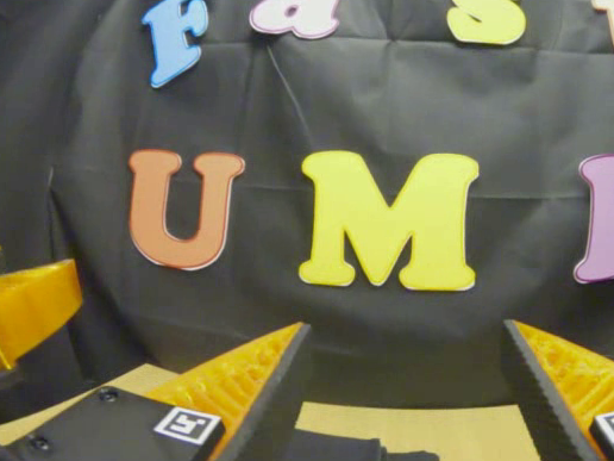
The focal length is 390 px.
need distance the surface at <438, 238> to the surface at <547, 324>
12.4 in
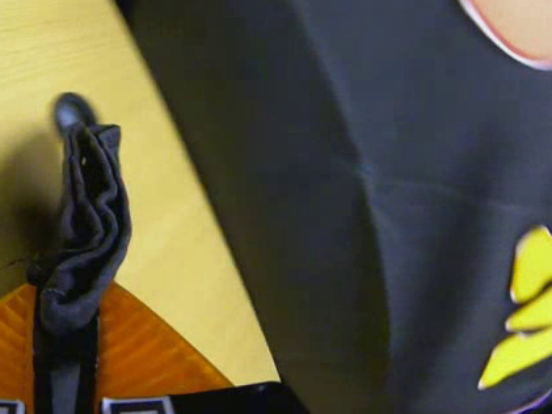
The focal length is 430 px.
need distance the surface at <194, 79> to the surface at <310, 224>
8.6 in
